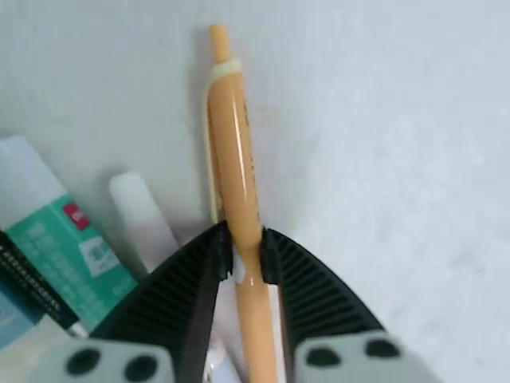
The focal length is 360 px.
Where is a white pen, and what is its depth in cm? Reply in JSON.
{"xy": [147, 211], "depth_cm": 13.2}
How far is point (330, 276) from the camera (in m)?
0.104
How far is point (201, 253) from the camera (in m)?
0.117
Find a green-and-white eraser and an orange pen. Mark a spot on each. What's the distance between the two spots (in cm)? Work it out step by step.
Green-and-white eraser: pixel (72, 255), depth ≈ 12.3 cm
Orange pen: pixel (235, 144), depth ≈ 12.4 cm
Offset across the image ≈ 6.7 cm
Depth offset = 12.4 − 12.3 = 0.1 cm
Total distance = √(offset across the image² + depth offset²) = √(6.7² + 0.1²) = 6.7 cm
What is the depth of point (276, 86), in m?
0.123
